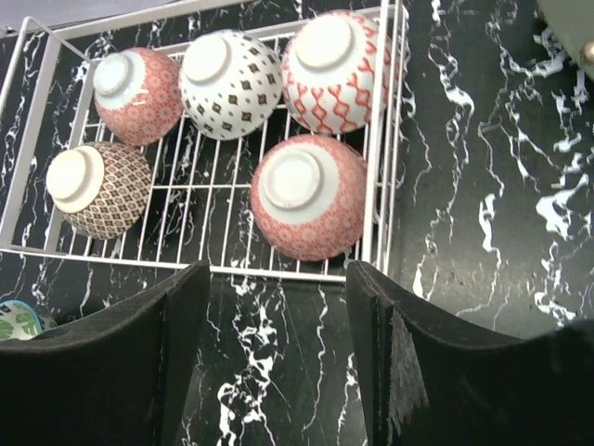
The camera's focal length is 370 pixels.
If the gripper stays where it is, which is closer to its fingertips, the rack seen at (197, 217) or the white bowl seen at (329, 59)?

The white bowl.

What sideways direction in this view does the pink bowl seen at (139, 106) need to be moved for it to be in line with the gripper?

Right.

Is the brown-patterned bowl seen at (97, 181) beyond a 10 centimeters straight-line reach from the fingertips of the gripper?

Yep.

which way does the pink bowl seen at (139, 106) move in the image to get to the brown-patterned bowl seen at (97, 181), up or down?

Down.

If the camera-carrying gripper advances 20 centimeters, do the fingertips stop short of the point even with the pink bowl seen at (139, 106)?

Yep.

